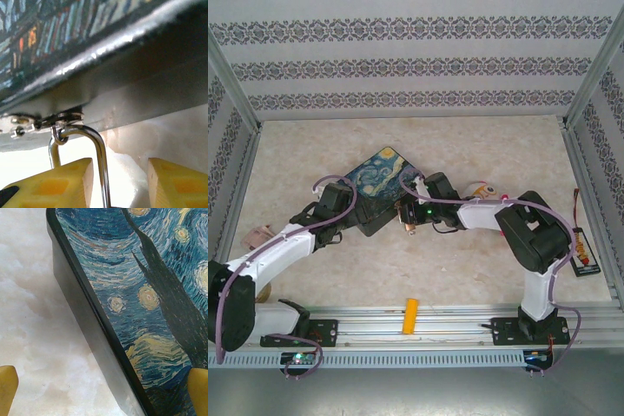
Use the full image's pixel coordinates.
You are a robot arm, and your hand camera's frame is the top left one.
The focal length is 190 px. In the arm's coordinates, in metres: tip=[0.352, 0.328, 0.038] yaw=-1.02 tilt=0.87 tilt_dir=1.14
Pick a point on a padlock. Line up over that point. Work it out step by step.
Padlock: at (102, 164)
Going straight down, the gripper lands at: (143, 162)
Gap right in the image: about -0.006 m
Gap up in the image: about 0.001 m
Image right, in the arm's axes = (cos(yaw), sin(yaw)) = (cos(-1.02), sin(-1.02)) = (0.523, -0.852)
Image up, in the arm's axes = (-sin(yaw), cos(yaw)) = (0.852, 0.523)
Move = gap right * image right + gap up * image up = -0.006 * (0.523, -0.852) + 0.001 * (0.852, 0.523) = (-0.002, 0.006) m
Goal = tip + move = (0.352, 0.328) + (-0.002, 0.006) = (0.350, 0.334) m
Distance to move = sqrt((-0.002)^2 + 0.006^2) = 0.006 m
Lined up before moving (within 0.02 m)? 0.006 < 0.02, so yes
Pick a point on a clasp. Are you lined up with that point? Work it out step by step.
Clasp: at (58, 119)
Going straight down, the gripper lands at: (143, 162)
Gap right in the image: about -0.001 m
Gap up in the image: about 0.021 m
Image right, in the arm's axes = (cos(yaw), sin(yaw)) = (cos(-1.02), sin(-1.02)) = (0.523, -0.852)
Image up, in the arm's axes = (-sin(yaw), cos(yaw)) = (0.852, 0.523)
Move = gap right * image right + gap up * image up = -0.001 * (0.523, -0.852) + 0.021 * (0.852, 0.523) = (0.017, 0.012) m
Goal = tip + move = (0.352, 0.328) + (0.017, 0.012) = (0.369, 0.340) m
Distance to move = sqrt(0.017^2 + 0.012^2) = 0.021 m
Lined up (within 0.02 m)? 0.021 >= 0.02, so no
